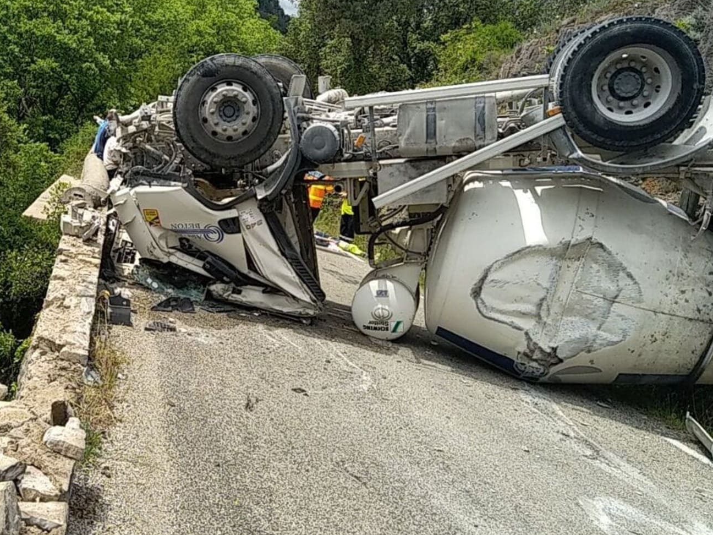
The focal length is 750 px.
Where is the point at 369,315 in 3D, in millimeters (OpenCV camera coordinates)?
(120, 430, 6767)

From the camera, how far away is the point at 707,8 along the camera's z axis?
11396 mm

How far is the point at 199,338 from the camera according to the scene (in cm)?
615

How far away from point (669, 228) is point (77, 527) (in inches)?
193

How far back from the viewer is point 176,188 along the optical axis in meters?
6.89

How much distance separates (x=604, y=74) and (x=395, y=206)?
2.13 meters

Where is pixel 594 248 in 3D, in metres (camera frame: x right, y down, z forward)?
(1.85, -0.15, 5.91)

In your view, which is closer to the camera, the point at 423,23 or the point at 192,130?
the point at 192,130

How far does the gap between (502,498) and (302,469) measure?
108 cm

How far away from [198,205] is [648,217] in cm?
389

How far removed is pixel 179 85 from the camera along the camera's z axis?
22.3 ft

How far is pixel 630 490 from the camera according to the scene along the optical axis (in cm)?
455

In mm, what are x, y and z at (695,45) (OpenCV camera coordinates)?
(2501, -1640, 5658)

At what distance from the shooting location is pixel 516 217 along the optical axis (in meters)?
6.07

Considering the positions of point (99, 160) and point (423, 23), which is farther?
point (423, 23)

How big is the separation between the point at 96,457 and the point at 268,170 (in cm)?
358

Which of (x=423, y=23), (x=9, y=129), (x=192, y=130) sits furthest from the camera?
(x=423, y=23)

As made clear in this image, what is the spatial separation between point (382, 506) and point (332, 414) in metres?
1.23

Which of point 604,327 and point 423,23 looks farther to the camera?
point 423,23

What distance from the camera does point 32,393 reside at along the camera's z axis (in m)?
4.09

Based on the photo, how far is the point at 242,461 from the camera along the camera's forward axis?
13.1 feet

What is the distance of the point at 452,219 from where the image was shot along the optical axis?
6425 millimetres

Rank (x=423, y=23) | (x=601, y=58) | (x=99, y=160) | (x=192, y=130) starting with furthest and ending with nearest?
(x=423, y=23) → (x=99, y=160) → (x=192, y=130) → (x=601, y=58)
